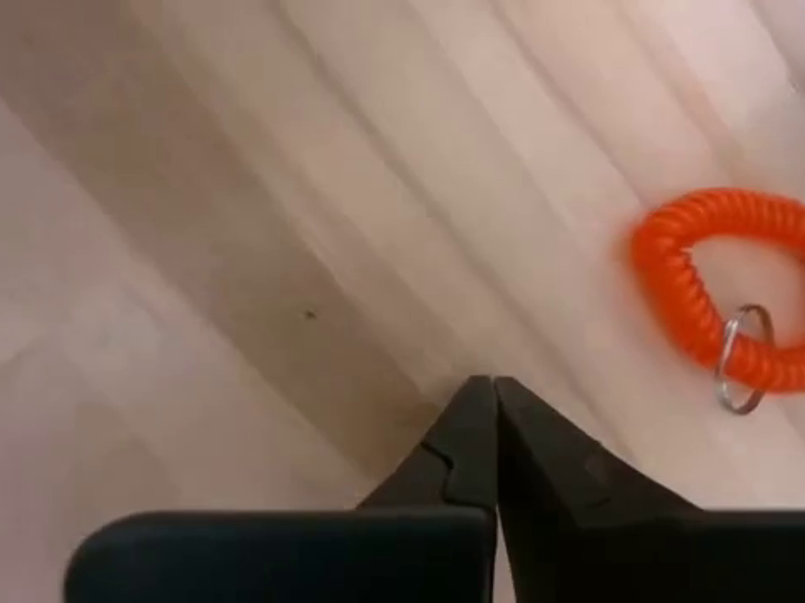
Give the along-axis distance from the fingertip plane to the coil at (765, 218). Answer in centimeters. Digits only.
2.3

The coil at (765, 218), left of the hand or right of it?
right

